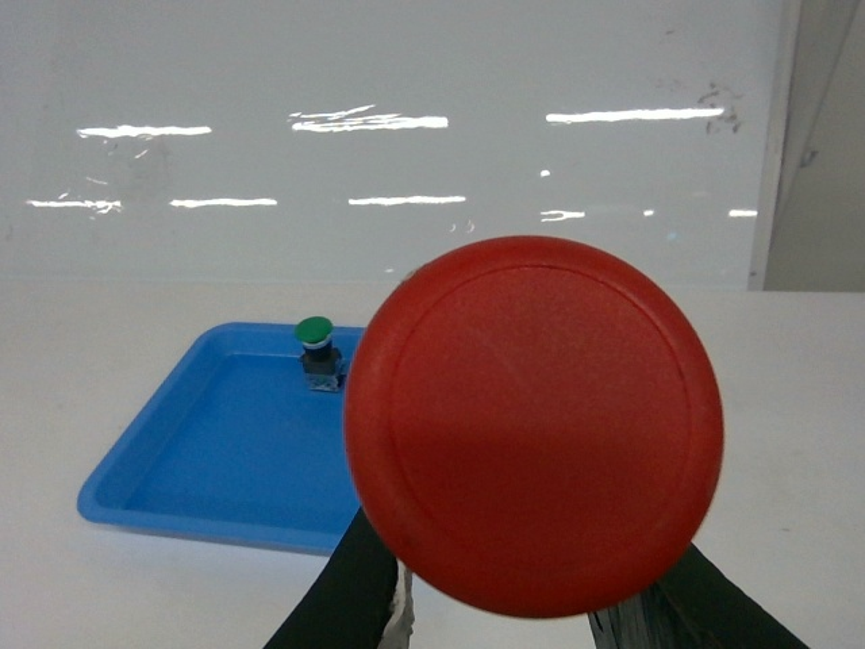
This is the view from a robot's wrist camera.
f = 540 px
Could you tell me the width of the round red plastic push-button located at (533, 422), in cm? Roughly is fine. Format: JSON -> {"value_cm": 4}
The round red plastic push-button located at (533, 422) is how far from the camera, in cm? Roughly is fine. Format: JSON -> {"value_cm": 6}
